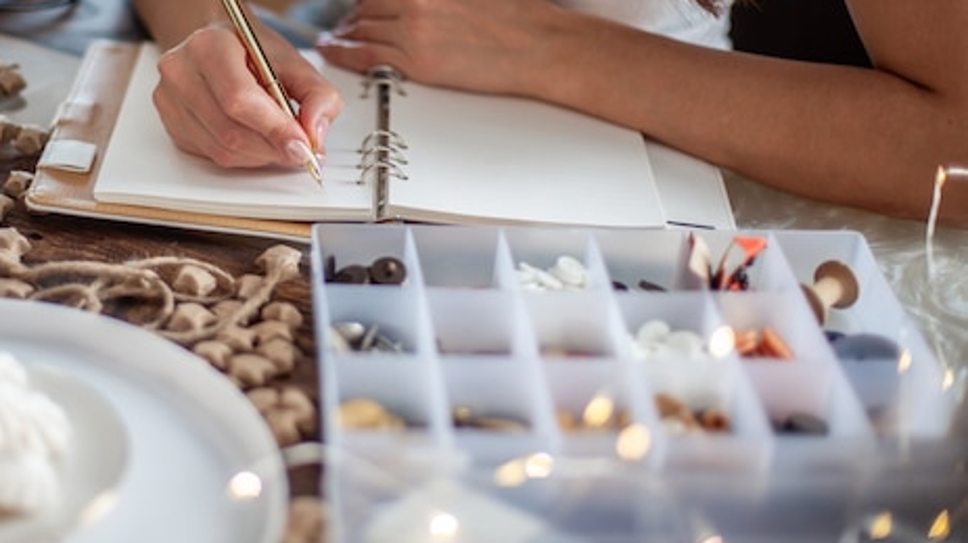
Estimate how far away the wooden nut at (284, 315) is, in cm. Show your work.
Opposite edges: (261, 308), (303, 321)
Real size ~ 2.5 cm
Apparent size = sqrt((303 - 261)**2 + (321 - 308)**2) = 44 px
Focal length ~ 1370 px
Distance from the camera = focal length * real size / apparent size = 1370 * 2.5 / 44 = 77.8 cm
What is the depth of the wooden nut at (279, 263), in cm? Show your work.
Opposite edges: (256, 262), (300, 262)
Real size ~ 2.6 cm
Apparent size = 300 - 256 = 44 px
Distance from the camera = focal length * real size / apparent size = 1370 * 2.6 / 44 = 81.0 cm
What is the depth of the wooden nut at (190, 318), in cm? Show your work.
Opposite edges: (169, 318), (214, 318)
Real size ~ 2.5 cm
Apparent size = 214 - 169 = 45 px
Distance from the camera = focal length * real size / apparent size = 1370 * 2.5 / 45 = 76.1 cm
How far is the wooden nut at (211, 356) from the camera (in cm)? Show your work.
Opposite edges: (192, 346), (226, 370)
Real size ~ 2.1 cm
Apparent size = sqrt((226 - 192)**2 + (370 - 346)**2) = 42 px
Distance from the camera = focal length * real size / apparent size = 1370 * 2.1 / 42 = 68.5 cm
